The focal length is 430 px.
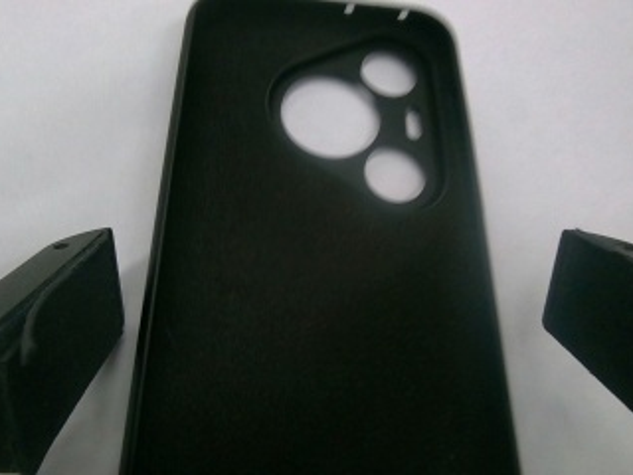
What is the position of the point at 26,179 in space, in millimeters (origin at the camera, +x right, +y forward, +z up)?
(-73, 103, 15)

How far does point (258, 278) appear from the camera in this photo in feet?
0.337

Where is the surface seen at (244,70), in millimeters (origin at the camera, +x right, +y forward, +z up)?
(-21, 126, 49)

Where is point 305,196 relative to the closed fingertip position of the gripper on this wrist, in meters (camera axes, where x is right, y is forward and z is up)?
(-0.005, 0.001, 0.013)

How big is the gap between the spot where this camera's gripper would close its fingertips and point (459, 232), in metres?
0.036

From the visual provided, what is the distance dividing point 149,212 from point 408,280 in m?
0.067

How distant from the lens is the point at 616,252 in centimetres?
7.7

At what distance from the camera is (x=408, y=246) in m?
0.113

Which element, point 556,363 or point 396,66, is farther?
point 396,66

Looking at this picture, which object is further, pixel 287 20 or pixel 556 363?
pixel 287 20

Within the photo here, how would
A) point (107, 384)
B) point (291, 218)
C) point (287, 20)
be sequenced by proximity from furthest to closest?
1. point (287, 20)
2. point (291, 218)
3. point (107, 384)

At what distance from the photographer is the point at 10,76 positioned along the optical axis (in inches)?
4.46

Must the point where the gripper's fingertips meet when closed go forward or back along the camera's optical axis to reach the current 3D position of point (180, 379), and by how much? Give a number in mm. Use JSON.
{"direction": "back", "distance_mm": 21}

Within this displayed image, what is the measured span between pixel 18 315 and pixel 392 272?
0.263 ft

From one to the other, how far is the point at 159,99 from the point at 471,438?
0.385 ft

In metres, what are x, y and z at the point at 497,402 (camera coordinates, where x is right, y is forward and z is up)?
(0.042, 0.102, -0.038)

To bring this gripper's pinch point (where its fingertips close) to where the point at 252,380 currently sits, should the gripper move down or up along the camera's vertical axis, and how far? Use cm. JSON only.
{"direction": "down", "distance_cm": 3.0}

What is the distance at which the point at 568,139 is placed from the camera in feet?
0.462

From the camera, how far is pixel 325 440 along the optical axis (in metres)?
0.092

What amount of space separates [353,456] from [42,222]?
0.090m

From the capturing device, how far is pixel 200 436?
8.8cm

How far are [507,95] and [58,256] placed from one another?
0.138 metres

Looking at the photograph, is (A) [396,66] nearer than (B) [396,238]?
No

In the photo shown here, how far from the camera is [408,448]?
9.5 centimetres

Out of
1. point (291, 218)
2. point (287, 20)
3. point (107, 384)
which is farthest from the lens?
point (287, 20)

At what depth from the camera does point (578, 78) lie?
15.3cm

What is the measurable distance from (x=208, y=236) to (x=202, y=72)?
52 mm
